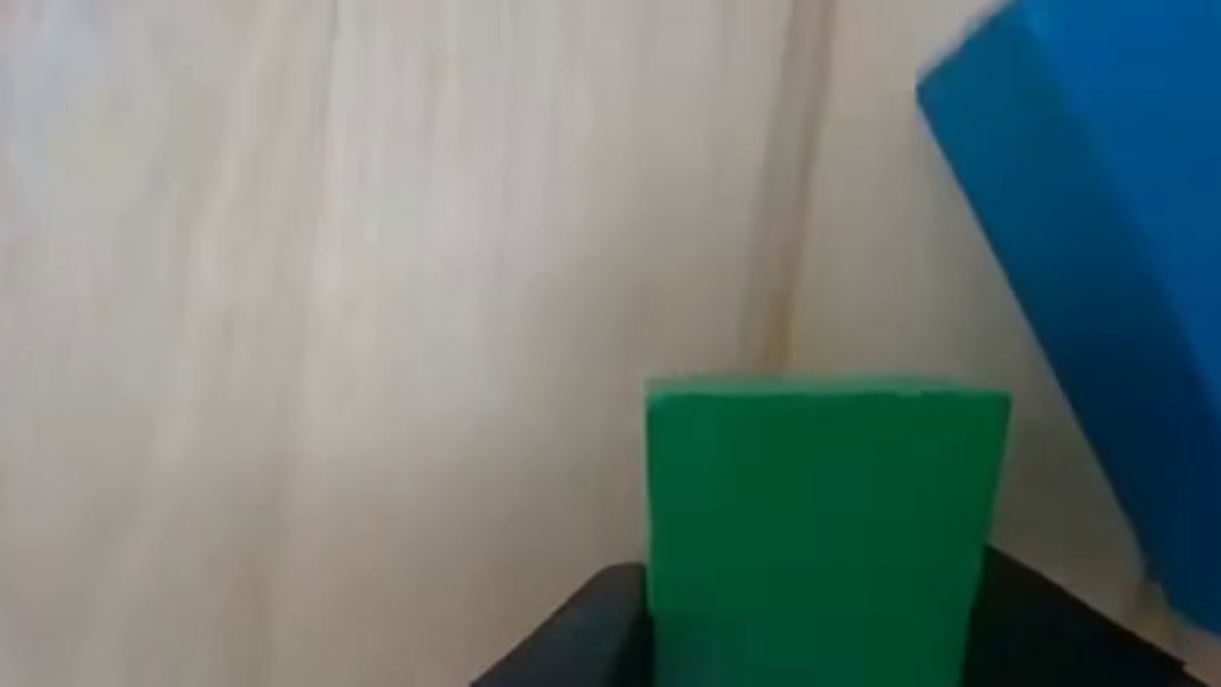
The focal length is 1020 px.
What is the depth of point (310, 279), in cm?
10.1
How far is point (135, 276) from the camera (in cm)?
10.1
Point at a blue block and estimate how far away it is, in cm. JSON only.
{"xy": [1135, 104], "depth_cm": 7.1}
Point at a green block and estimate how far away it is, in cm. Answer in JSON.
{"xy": [822, 479], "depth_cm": 8.1}
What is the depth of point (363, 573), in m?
0.10
